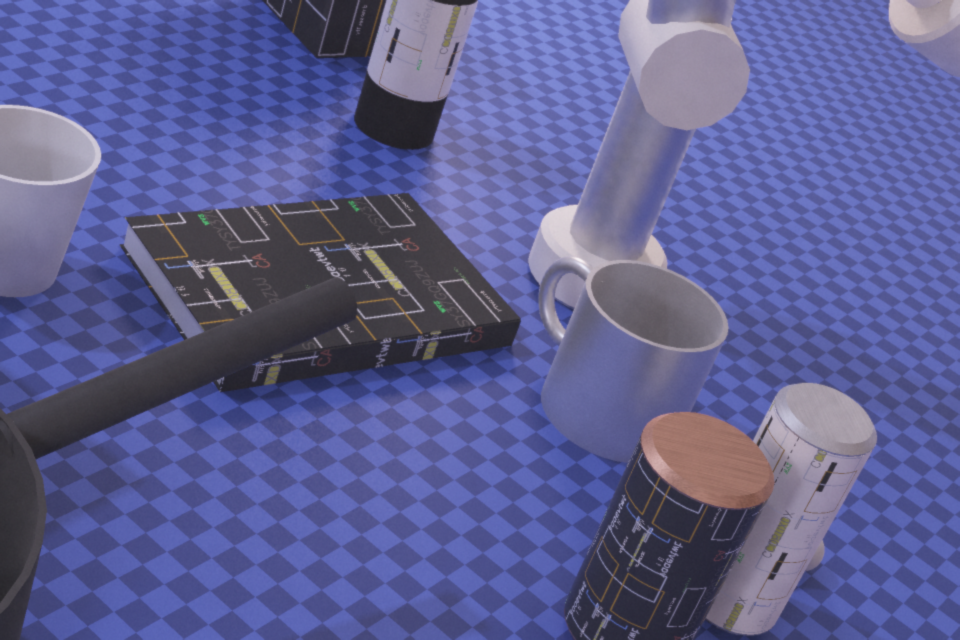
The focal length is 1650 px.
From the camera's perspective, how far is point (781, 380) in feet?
3.511

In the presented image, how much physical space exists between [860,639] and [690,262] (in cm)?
35.2

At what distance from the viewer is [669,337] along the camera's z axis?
989mm

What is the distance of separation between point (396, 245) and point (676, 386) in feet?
0.688

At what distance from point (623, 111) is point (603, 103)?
12.43 inches

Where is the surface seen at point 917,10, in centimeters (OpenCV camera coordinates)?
(26.0, -18.4, 97.8)

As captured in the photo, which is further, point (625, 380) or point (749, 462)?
point (625, 380)

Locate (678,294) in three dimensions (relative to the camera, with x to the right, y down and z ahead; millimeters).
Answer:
(117, -15, 975)

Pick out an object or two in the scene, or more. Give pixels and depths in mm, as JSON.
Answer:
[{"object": "can", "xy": [801, 504], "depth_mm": 802}, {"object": "mug", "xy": [622, 366], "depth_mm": 914}]

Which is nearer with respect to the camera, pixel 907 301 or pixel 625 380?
pixel 625 380

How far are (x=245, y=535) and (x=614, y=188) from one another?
13.87 inches

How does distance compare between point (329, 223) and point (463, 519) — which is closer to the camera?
point (463, 519)

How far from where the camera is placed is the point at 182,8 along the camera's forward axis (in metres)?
1.243

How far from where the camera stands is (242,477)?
0.843 meters

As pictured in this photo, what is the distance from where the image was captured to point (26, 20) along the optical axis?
1158 millimetres

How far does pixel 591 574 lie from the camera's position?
0.799 metres

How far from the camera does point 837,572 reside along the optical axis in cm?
92.5

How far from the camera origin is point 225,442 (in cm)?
86.1
